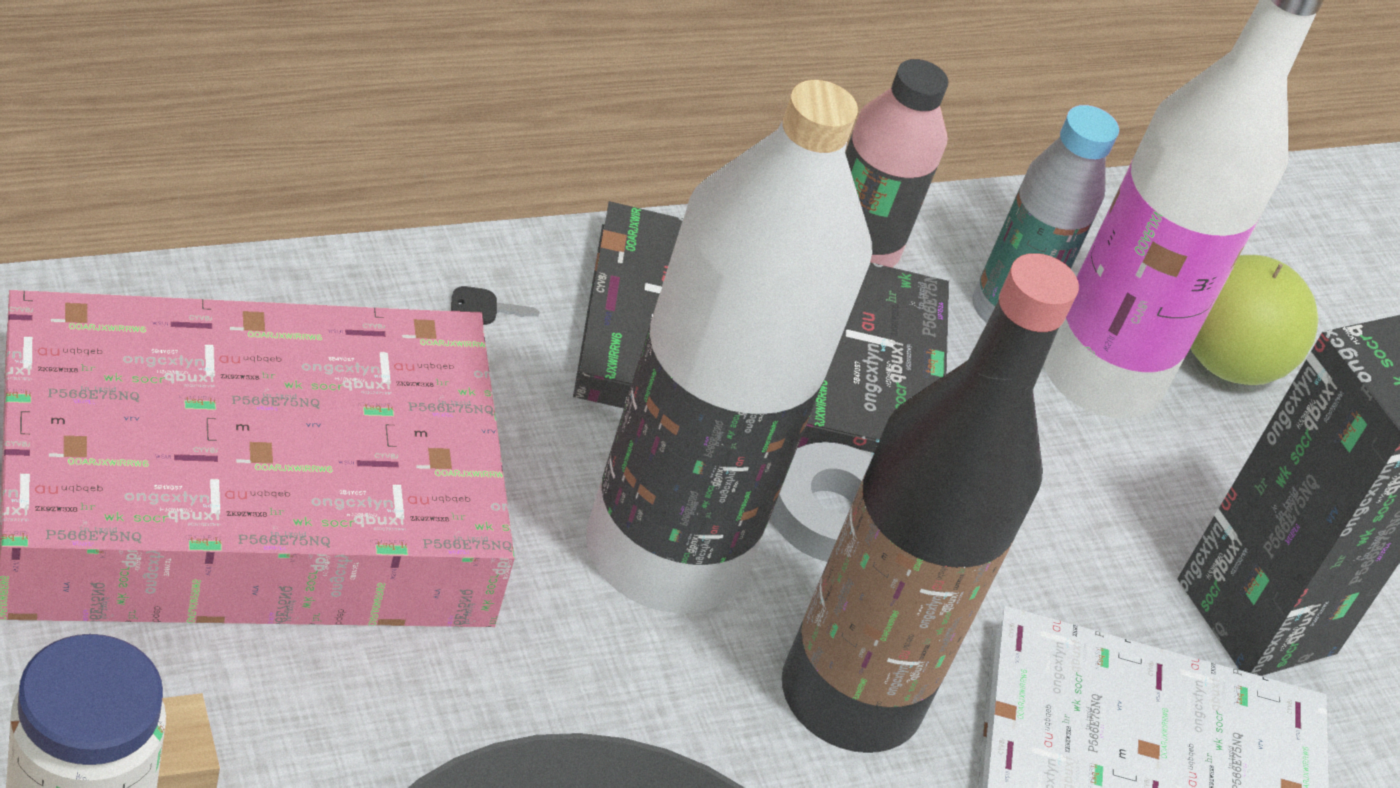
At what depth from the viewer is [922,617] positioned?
3.947ft

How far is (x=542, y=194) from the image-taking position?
2.50m

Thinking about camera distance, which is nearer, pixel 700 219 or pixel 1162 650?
pixel 700 219

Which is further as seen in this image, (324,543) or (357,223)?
(357,223)

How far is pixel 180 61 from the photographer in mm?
2505

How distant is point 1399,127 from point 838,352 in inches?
64.75

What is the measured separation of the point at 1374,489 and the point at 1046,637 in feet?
0.61

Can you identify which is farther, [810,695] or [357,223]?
[357,223]

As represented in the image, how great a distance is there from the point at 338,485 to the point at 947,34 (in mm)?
1695

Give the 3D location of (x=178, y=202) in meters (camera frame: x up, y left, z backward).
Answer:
(0.177, 0.482, -2.375)

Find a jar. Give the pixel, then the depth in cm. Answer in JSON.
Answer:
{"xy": [87, 717], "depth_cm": 101.3}

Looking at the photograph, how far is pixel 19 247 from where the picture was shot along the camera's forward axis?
2291 mm

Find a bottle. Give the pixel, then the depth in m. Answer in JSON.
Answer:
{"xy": [898, 155], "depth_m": 1.457}

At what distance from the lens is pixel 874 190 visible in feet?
4.85

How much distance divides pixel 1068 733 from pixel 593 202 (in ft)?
4.25

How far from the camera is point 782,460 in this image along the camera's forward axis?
125.0 centimetres

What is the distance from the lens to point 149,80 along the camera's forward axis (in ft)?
8.12

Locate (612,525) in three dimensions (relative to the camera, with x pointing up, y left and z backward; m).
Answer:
(-0.066, 0.044, -1.296)

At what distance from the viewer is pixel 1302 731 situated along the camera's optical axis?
1.33 meters
